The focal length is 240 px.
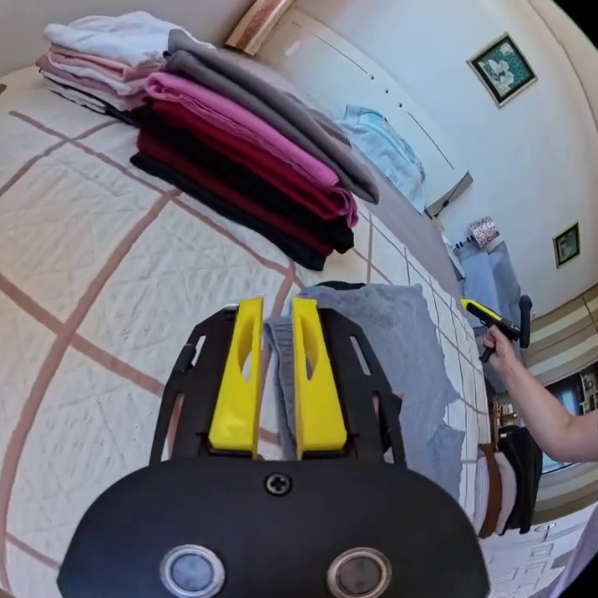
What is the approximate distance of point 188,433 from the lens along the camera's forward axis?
2.31 inches

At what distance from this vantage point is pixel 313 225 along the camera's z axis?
31.4 cm

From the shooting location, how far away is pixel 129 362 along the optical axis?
164 millimetres

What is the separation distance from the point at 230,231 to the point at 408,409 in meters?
0.42

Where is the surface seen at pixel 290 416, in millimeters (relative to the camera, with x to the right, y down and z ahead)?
(-7, 120, 223)

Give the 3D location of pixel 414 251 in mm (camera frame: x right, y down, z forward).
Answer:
(477, -191, 898)

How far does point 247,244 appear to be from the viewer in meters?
0.31

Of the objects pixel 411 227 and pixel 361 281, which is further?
pixel 411 227

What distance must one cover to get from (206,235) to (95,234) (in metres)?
0.13

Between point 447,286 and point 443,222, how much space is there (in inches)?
64.14

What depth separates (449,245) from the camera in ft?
7.17

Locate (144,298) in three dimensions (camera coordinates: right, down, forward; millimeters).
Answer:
(-149, -1, 196)

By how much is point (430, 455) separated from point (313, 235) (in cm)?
47.6

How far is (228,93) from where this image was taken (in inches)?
7.43

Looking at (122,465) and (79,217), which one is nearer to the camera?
(122,465)

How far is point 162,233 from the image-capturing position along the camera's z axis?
0.767 ft

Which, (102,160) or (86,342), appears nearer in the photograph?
(86,342)

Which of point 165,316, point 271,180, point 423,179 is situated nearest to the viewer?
point 165,316

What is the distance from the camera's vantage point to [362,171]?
261 mm

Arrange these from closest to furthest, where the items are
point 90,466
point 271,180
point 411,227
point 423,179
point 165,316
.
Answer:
point 90,466, point 165,316, point 271,180, point 411,227, point 423,179

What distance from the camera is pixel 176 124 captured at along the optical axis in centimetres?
21.2

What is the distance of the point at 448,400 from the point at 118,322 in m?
0.76

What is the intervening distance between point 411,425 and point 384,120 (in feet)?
6.59
